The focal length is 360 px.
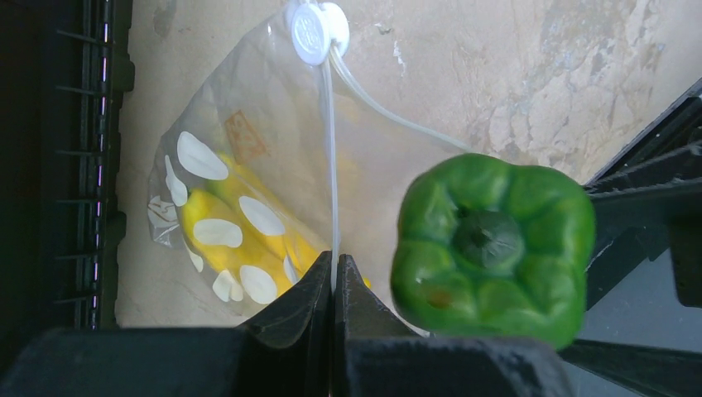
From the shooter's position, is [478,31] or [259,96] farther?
[478,31]

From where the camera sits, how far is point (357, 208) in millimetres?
335

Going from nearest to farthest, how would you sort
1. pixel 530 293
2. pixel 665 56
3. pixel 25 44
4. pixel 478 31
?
pixel 530 293, pixel 25 44, pixel 478 31, pixel 665 56

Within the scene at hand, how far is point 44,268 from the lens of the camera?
0.578 ft

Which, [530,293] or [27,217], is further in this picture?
[27,217]

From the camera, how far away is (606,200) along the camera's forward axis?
14.2 cm

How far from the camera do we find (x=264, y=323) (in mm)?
77

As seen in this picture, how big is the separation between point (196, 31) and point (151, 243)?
178 millimetres

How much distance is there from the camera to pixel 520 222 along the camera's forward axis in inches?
4.75

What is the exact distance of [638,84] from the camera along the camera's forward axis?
36.9cm

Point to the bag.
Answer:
[249, 190]

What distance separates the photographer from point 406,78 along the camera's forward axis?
1.045ft

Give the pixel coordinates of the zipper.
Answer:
(331, 165)

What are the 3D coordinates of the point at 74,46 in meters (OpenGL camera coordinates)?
(-0.134, 0.073, -0.169)

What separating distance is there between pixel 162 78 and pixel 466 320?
285 millimetres

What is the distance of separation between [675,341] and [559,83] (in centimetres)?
37.1

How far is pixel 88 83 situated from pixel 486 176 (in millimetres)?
193

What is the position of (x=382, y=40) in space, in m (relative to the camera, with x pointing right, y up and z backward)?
(0.023, 0.137, -0.308)

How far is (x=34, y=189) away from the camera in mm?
165
